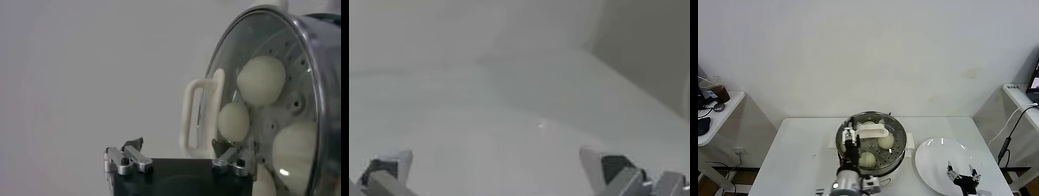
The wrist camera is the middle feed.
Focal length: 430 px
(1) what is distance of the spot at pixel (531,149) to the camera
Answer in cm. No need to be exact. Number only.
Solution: 38
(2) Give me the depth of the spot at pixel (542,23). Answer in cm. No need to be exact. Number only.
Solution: 61
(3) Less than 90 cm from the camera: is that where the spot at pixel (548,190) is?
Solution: Yes.
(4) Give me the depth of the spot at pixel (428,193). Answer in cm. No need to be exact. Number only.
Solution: 33
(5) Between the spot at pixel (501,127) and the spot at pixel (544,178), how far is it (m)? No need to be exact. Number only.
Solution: 0.07
